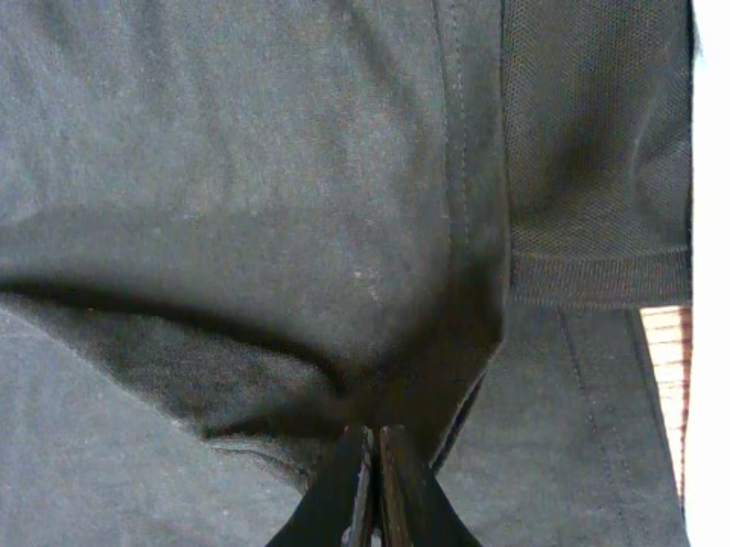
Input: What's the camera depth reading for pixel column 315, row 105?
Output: ~5.9 in.
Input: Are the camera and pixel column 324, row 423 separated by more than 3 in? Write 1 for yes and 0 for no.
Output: 1
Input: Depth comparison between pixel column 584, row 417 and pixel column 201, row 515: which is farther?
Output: Pixel column 201, row 515.
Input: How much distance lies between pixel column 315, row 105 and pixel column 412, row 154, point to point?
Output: ~1.3 in.
